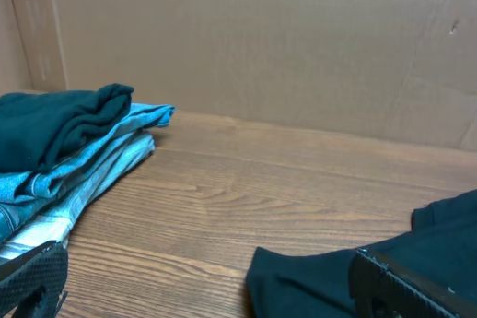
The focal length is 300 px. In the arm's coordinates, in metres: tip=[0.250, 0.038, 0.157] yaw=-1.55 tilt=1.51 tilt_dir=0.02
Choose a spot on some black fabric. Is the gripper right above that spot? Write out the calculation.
Black fabric: pixel (450, 249)
Where the gripper would land: below the picture
Gap right in the picture ~ 0.266 m
Gap up in the picture ~ 0.156 m
Picture right, in the arm's axes = (cos(yaw), sin(yaw)) = (cos(-1.55), sin(-1.55)) = (0.021, -1.000)
Picture up, in the arm's axes = (-sin(yaw), cos(yaw)) = (1.000, 0.021)
Move = gap right * picture right + gap up * picture up = 0.266 * (0.021, -1.000) + 0.156 * (1.000, 0.021) = (0.162, -0.263) m
Goal = tip + move = (0.250, 0.038) + (0.162, -0.263) = (0.412, -0.225) m
Distance to move = sqrt(0.162**2 + (-0.263)**2) = 0.309 m
Lined up (within 0.02 m)? 0.309 >= 0.02, so no
